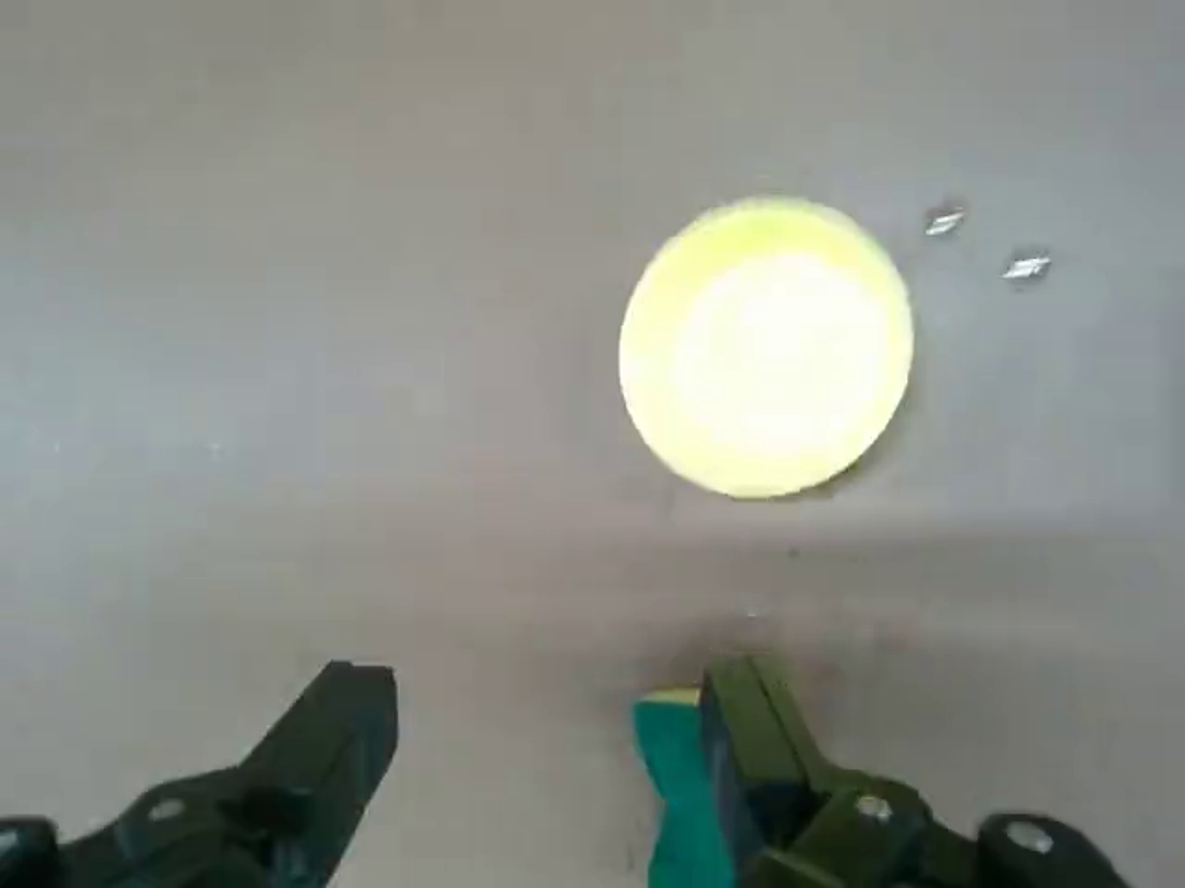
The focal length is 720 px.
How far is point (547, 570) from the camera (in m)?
0.388
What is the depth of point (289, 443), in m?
0.456
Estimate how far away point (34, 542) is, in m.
0.566
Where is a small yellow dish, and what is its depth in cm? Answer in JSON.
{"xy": [763, 348], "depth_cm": 33.2}
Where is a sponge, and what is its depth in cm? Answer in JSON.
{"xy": [671, 798], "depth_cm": 33.0}
